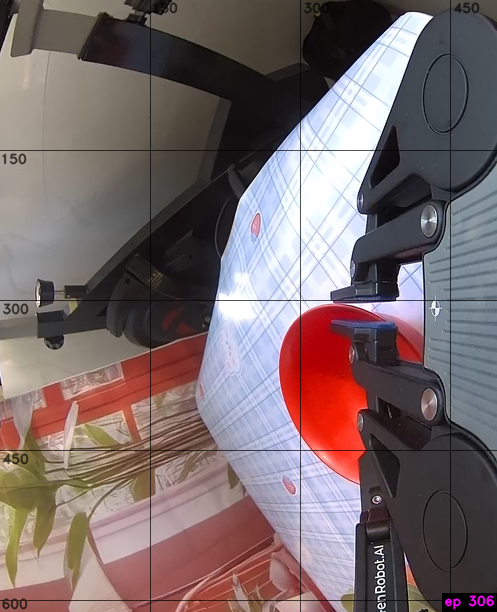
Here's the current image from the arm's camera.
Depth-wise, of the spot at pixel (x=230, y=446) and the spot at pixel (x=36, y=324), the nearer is the spot at pixel (x=230, y=446).
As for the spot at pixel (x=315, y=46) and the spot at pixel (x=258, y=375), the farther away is the spot at pixel (x=315, y=46).
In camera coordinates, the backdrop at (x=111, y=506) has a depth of 48.5 centimetres.
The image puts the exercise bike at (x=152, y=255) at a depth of 61.2 centimetres.
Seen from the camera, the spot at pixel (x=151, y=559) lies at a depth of 44.2 centimetres.
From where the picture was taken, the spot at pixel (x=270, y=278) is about 27.7 centimetres away.
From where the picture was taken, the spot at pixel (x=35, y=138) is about 50.2 centimetres away.
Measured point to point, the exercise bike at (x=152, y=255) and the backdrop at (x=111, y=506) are 52.2 centimetres apart.
